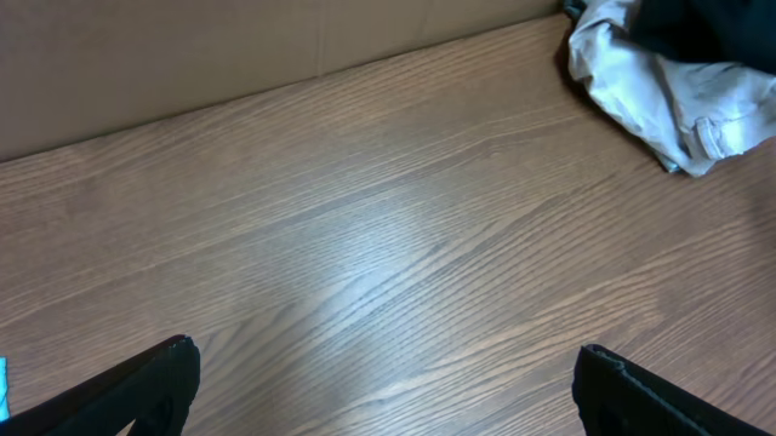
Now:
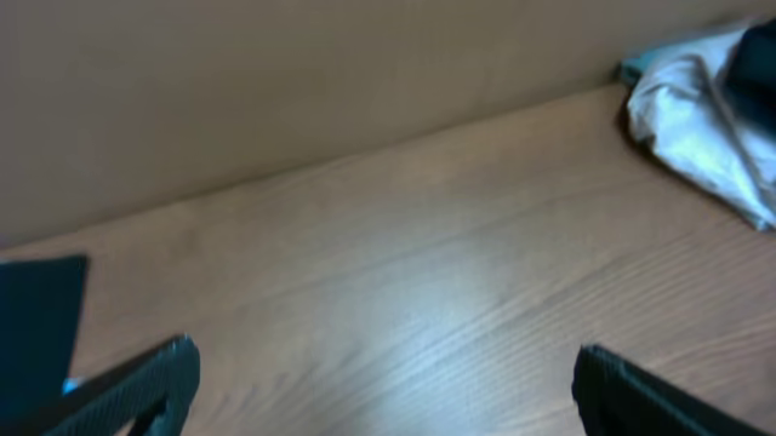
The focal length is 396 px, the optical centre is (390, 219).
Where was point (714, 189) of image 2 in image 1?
[639, 133]
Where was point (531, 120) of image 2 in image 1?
[471, 53]
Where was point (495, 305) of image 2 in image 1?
[429, 253]
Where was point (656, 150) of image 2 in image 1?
[592, 92]
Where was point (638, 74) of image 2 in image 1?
[582, 6]
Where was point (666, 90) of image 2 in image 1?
[606, 27]
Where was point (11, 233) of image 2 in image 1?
out of view
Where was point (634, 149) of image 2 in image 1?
[571, 88]
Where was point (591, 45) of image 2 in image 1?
out of view
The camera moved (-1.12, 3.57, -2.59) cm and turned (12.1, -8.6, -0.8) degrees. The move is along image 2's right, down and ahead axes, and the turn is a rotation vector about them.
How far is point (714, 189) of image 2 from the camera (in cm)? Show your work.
In image 1: (639, 133)
Lens distortion: small
Corrected for the turn = (639, 133) rotated by (-12.1, 8.6, 0.8) degrees = (725, 217)
Parallax in y = 217 - 189 = 28 px
Pixels from centre = 217 - 219 = -2 px
Depth = (focal length * move down - pixels from centre * move ahead) / parallax = (396 * 3.57 - (-2) * (-2.59)) / 28 = (1413.72 - 5.18) / 28 = 1408.54 / 28 = 50.3 cm
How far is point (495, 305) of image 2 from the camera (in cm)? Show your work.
In image 1: (429, 253)
Lens distortion: small
Corrected for the turn = (429, 253) rotated by (-12.1, 8.6, 0.8) degrees = (493, 343)
Parallax in y = 343 - 305 = 38 px
Pixels from centre = 343 - 219 = 124 px
Depth = (focal length * move down - pixels from centre * move ahead) / parallax = (396 * 3.57 - 124 * (-2.59)) / 38 = (1413.72 - (-321.16)) / 38 = 1734.88 / 38 = 45.7 cm
